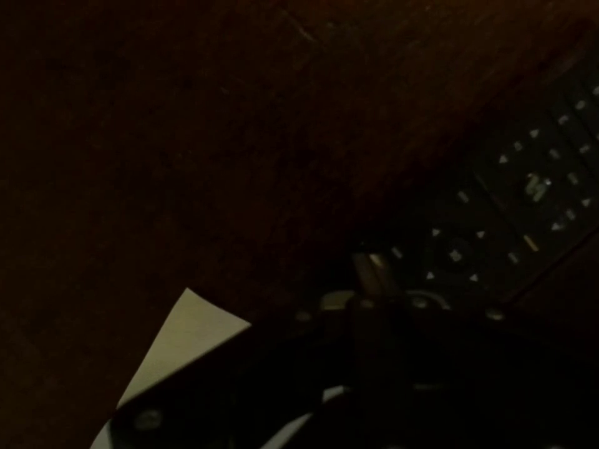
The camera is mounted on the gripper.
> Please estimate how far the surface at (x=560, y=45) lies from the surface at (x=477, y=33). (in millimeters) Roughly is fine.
~34 millimeters
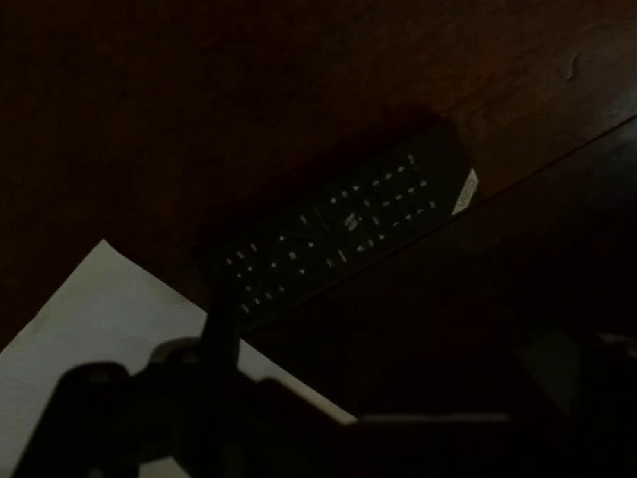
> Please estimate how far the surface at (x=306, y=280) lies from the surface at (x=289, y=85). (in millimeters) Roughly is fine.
~109 millimeters
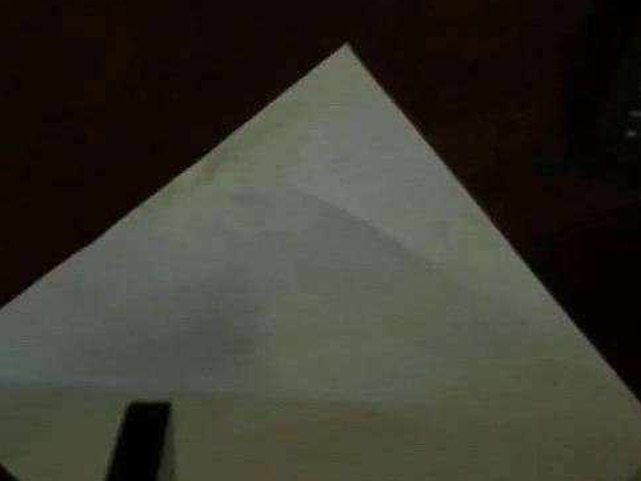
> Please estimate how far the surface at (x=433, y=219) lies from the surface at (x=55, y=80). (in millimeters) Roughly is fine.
~154 millimeters
